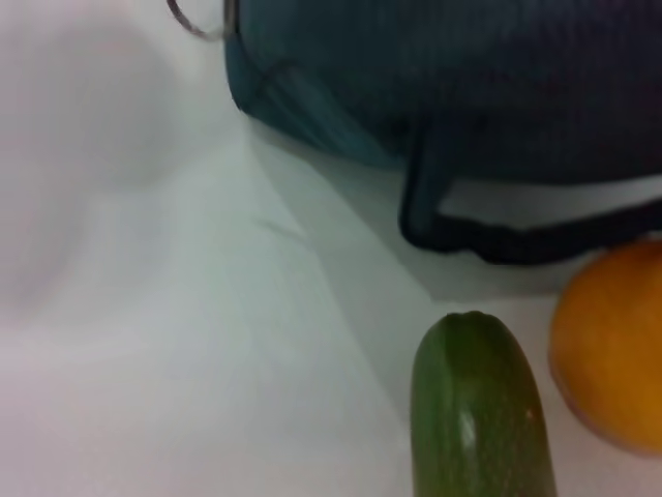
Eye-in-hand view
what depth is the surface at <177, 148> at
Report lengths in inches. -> 12.6
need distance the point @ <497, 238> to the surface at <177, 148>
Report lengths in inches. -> 6.6
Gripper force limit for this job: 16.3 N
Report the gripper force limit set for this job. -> 16.3 N
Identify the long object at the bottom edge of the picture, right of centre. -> It looks like a cucumber or a similar long vegetable.
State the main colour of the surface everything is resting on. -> The surface is whitish.
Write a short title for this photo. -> Produce beside a dark fabric item
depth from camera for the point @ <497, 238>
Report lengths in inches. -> 10.1
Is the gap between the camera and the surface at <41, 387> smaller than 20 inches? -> Yes
